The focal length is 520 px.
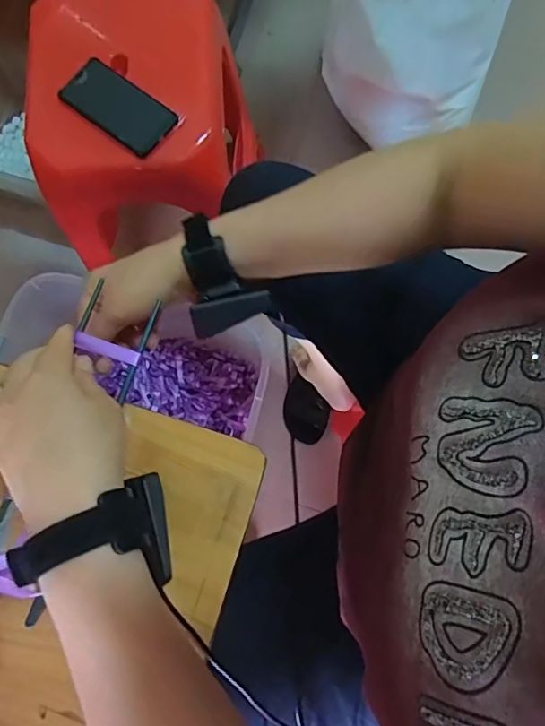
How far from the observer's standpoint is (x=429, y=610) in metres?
0.228

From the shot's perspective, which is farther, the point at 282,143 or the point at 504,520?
the point at 282,143

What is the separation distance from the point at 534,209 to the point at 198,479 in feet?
0.954

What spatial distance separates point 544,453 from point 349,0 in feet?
2.968

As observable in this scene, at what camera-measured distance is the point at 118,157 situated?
0.685m

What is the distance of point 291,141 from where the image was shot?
151.0 centimetres

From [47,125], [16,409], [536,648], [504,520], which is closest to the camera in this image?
[536,648]

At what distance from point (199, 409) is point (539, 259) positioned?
31.36 inches

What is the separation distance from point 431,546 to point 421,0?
3.103 feet

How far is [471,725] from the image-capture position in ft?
0.648

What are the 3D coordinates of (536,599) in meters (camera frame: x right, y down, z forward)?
(0.097, 0.087, 0.190)

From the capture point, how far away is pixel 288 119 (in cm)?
153.7

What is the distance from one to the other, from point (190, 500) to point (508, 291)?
0.245 metres

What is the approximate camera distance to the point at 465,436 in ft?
0.760

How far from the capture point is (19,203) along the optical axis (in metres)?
1.215

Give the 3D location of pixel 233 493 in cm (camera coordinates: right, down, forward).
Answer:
(-2.8, 9.2, 36.5)

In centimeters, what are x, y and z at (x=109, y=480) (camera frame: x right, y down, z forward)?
(-9.4, 6.8, 29.8)

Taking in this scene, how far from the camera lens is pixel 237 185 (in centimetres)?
65.3

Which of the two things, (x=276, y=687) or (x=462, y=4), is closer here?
(x=276, y=687)

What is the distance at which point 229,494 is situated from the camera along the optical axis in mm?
364

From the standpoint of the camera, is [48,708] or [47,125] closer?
[48,708]

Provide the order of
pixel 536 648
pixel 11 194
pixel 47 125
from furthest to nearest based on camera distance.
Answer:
pixel 11 194, pixel 47 125, pixel 536 648

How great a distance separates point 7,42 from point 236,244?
1138 mm
